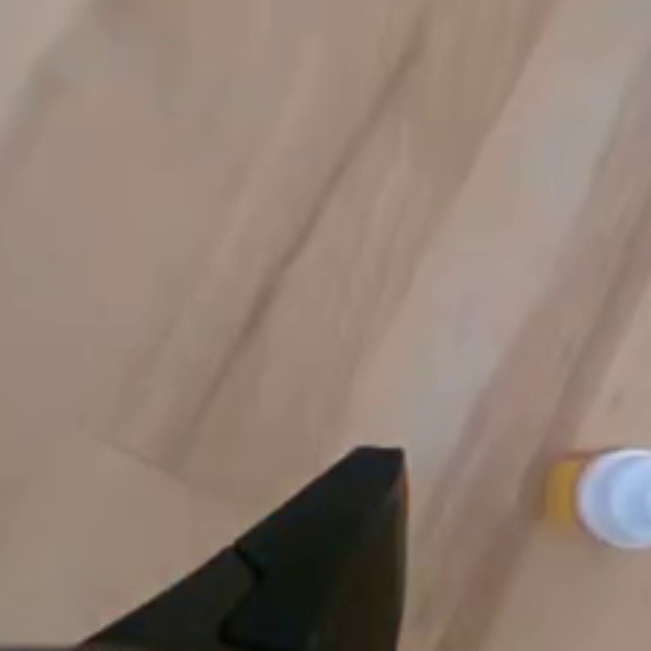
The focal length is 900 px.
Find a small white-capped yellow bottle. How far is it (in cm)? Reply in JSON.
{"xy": [619, 499], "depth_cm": 14.8}
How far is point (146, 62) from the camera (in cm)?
19.3
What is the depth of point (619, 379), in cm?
19.2
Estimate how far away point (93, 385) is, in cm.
17.9
